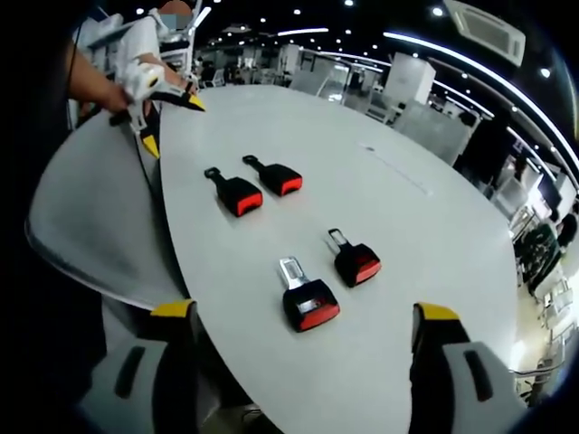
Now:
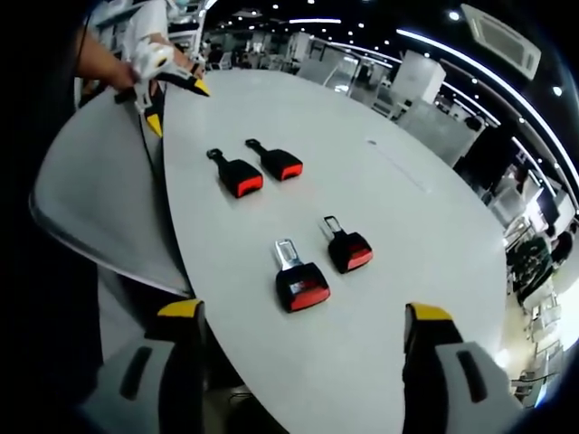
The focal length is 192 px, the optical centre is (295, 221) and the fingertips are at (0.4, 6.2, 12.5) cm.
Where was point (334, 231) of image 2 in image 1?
[339, 244]
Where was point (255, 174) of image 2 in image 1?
[254, 192]
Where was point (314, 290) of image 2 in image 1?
[323, 308]
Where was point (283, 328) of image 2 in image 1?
[293, 348]
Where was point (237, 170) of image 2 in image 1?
[236, 188]
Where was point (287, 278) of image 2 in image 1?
[294, 297]
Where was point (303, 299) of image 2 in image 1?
[312, 318]
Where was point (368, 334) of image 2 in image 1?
[381, 347]
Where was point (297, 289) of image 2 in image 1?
[306, 309]
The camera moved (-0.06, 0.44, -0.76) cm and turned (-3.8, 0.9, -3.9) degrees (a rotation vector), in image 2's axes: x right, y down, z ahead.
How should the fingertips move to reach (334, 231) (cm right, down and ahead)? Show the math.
Same point in image 1: (339, 244)
Lens distortion: small
With the camera's turn undone = (339, 244) rotated by (3.8, -0.9, 3.9) degrees = (334, 234)
Parallax in y = 234 - 231 = 3 px, too small to triangulate
Depth ~ 27.9 cm
Right of the camera = (x - centre x) * depth / focal length = (334 - 295) * 27.9 / 192 = 5.7 cm
Down from the camera = (y - centre y) * depth / focal length = (231 - 221) * 27.9 / 192 = 1.5 cm
From the fingertips = (right, down, depth) - fingertips = (5.7, 1.5, 27.9) - (0.4, 6.2, 12.5) = (5.3, -4.7, 15.4) cm
Between the fingers? no
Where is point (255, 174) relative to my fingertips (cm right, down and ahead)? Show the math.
Same point in image 1: (254, 192)
Lens distortion: small
With the camera's turn undone = (254, 192) rotated by (3.8, -0.9, 3.9) degrees = (253, 176)
Parallax in x = 253 - 255 = -2 px, too small to triangulate
Depth ~ 28.2 cm
Right of the camera ~ -6.1 cm
Down from the camera ~ -7.2 cm
From the fingertips = (right, down, depth) - fingertips = (-6.1, -7.2, 28.2) - (0.4, 6.2, 12.5) = (-6.5, -13.4, 15.7) cm
Between the fingers? no
